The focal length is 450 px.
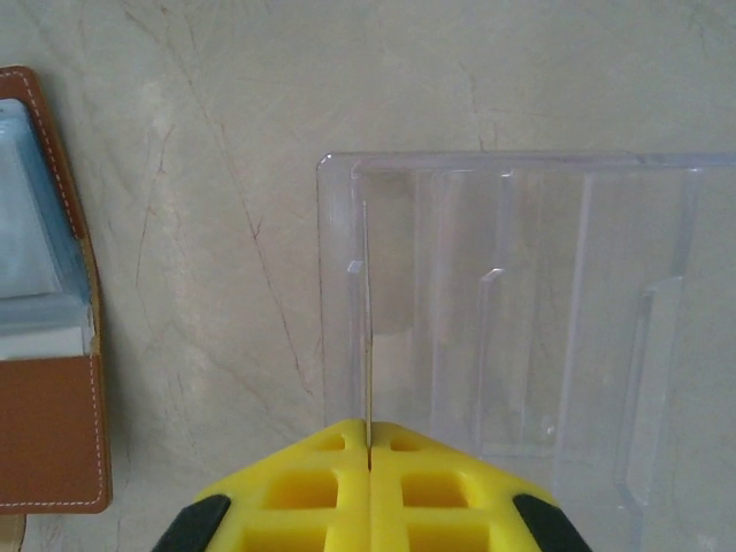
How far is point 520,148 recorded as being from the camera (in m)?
0.14

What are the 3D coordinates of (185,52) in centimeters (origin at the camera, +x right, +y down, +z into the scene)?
(-5.7, -7.2, 14.4)

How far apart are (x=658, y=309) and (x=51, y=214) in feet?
0.67

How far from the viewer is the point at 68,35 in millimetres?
147

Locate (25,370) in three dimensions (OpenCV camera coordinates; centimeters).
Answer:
(-12.6, 3.5, 16.8)

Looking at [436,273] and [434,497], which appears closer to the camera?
[434,497]

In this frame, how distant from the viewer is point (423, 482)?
0.230ft

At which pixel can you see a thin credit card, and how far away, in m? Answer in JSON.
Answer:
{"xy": [368, 299], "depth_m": 0.153}

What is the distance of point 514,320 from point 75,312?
0.511 feet

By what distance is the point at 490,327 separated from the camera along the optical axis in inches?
5.95

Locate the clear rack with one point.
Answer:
(552, 322)

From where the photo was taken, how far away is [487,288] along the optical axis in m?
0.15

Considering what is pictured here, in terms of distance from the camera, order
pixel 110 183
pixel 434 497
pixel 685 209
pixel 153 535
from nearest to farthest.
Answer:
1. pixel 434 497
2. pixel 685 209
3. pixel 110 183
4. pixel 153 535

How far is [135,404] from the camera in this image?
0.586 ft

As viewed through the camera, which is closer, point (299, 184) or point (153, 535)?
point (299, 184)

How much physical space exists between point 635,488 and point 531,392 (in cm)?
5.4

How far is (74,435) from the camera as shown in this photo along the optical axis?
16.8 centimetres

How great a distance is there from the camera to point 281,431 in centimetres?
17.3

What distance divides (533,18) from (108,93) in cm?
13.7

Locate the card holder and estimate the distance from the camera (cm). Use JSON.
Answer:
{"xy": [46, 437], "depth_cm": 17.0}
